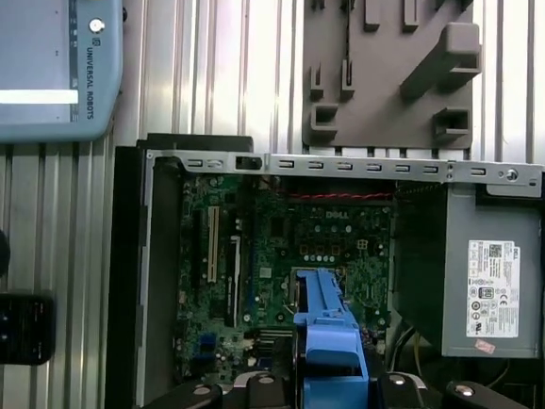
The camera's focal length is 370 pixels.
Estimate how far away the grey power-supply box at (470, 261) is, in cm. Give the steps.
Actual size ≈ 13.8 cm
Edges: (467, 357), (473, 185)
Size in the image = √((473 − 467)² + (357 − 185)²) = 172 px
Depth = focal length × actual size / size in the image = 370 × 13.8 / 172 = 29.7 cm
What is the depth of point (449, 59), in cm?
32.9
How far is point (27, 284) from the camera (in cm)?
44.5
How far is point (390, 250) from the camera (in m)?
0.45
